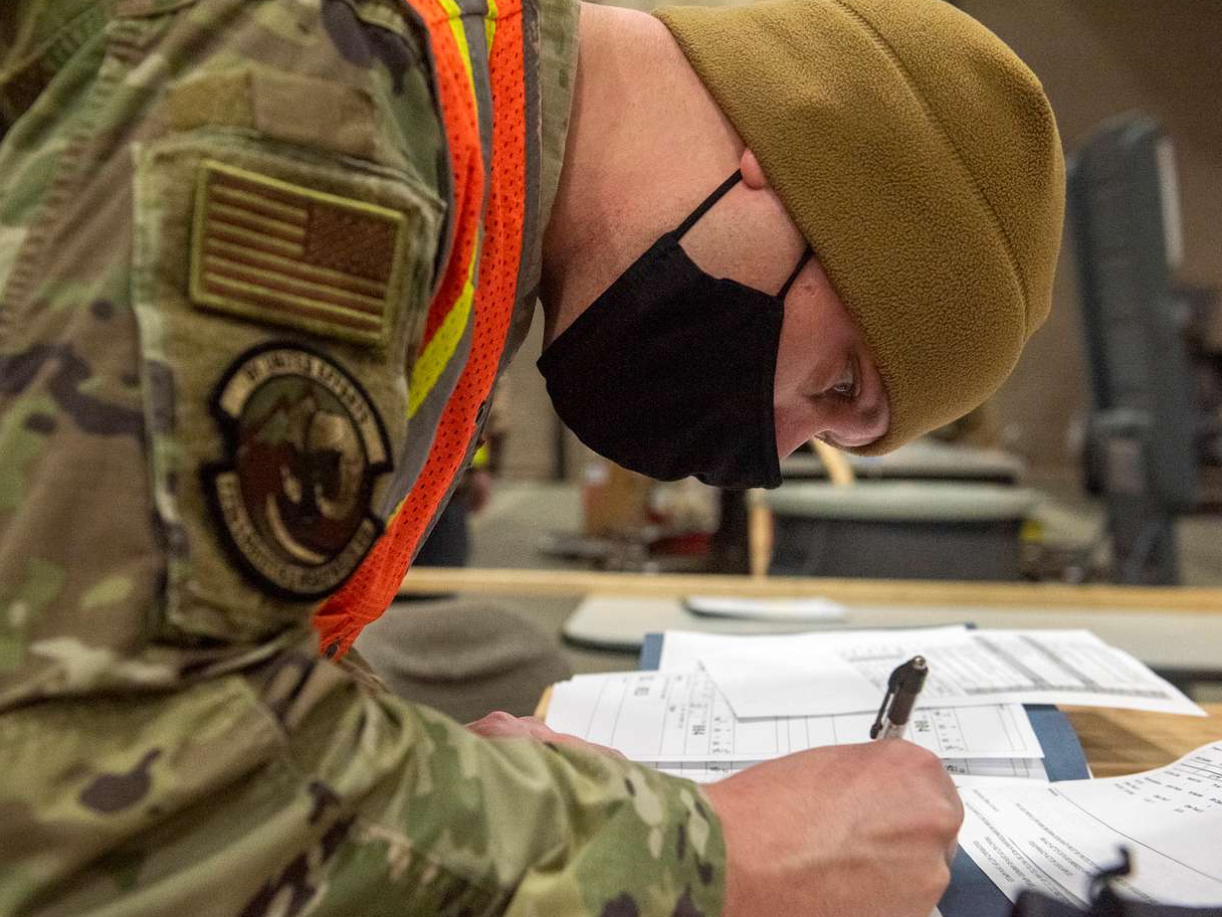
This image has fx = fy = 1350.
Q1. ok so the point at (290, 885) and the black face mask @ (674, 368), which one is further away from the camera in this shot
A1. black face mask @ (674, 368)

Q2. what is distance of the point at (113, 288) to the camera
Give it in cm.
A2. 41.7

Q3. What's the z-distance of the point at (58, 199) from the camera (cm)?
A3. 42.4

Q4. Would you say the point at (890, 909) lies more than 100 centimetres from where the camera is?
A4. No

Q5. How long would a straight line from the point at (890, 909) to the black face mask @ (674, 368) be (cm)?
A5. 26.8

